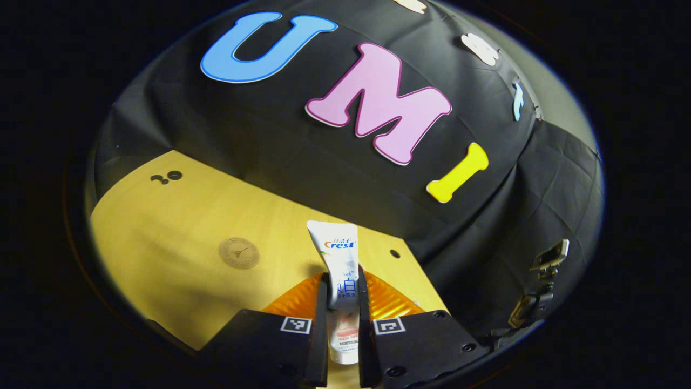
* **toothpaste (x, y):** (339, 270)
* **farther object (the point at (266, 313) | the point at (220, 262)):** The point at (220, 262).
